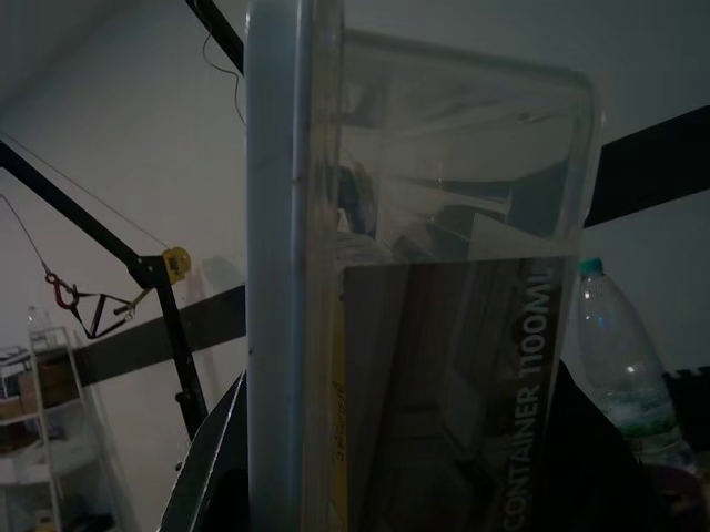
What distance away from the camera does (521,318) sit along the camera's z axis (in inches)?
2.57

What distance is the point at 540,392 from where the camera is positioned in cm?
6.8

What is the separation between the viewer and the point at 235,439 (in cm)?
7.1

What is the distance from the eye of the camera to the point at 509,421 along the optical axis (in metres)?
0.069

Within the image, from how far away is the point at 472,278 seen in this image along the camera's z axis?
0.218 ft

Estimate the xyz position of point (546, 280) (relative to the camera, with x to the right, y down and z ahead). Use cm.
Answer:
(2.8, 0.3, 6.5)

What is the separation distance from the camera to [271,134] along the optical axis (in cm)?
6.5

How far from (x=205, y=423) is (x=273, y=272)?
30 mm

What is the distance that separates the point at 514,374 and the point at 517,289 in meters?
0.013

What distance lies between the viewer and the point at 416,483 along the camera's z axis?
2.89 inches

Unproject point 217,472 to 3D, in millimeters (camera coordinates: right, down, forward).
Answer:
(-20, 31, 66)

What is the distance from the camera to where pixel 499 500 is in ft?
0.233

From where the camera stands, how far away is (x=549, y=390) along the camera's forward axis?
0.225ft

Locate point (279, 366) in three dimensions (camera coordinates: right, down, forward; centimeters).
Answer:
(-1.1, 1.5, 6.5)
